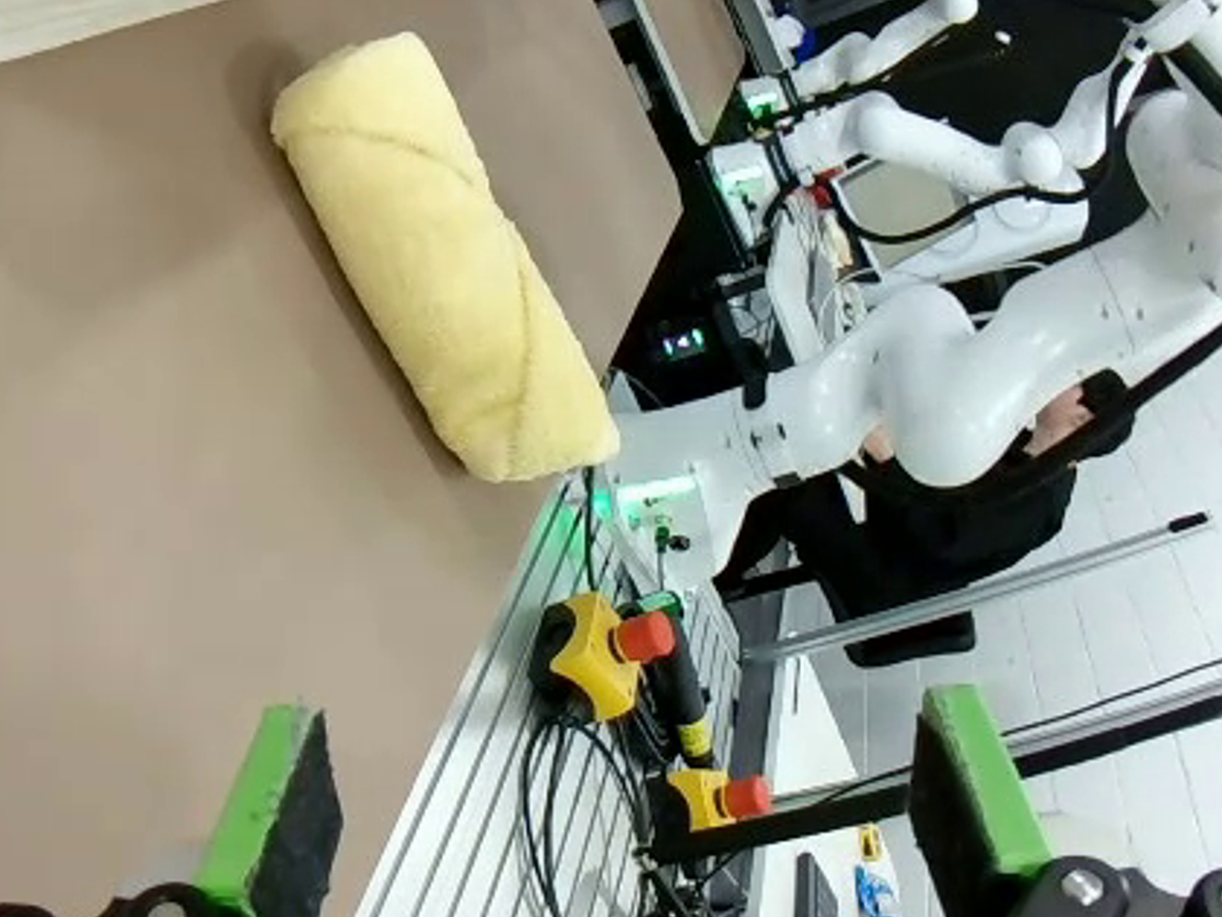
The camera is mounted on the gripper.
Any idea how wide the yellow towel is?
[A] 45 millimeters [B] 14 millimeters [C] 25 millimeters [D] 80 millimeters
[D]
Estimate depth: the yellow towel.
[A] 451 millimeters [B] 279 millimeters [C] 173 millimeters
[A]
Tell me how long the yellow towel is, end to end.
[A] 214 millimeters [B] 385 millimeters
[A]
